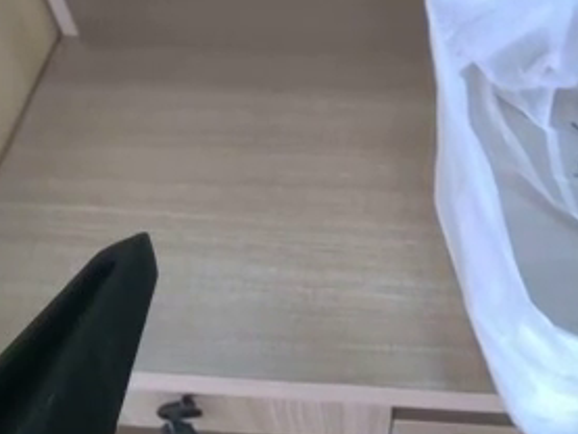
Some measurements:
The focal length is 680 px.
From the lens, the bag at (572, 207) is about 50.6 centimeters away.
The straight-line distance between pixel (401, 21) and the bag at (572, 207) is 25.3 centimeters.
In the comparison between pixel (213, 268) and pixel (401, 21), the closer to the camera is pixel (213, 268).
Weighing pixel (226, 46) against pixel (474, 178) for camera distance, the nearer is pixel (474, 178).
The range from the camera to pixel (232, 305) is 47.8 centimeters.
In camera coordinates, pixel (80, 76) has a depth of 63.3 centimeters.
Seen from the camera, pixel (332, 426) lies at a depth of 54.3 centimeters.
